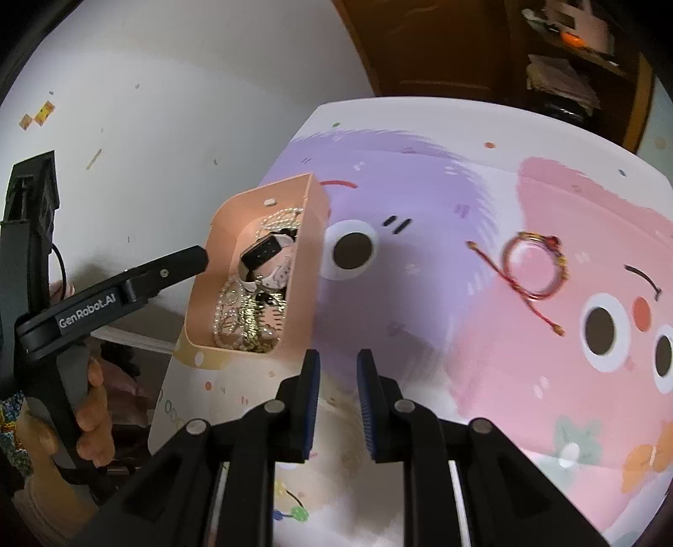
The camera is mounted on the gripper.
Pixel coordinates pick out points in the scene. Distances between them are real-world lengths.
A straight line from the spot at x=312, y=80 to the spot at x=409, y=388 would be 124 centimeters long.
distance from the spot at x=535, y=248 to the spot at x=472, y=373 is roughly 12 centimeters
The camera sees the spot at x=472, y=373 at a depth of 16 centimeters.
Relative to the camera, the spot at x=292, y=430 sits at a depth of 7 centimeters.
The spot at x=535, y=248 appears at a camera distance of 17 centimeters.
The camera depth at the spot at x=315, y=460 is 18 centimeters.
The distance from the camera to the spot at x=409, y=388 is 18 centimeters.
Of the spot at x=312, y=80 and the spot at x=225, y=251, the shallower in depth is the spot at x=225, y=251.
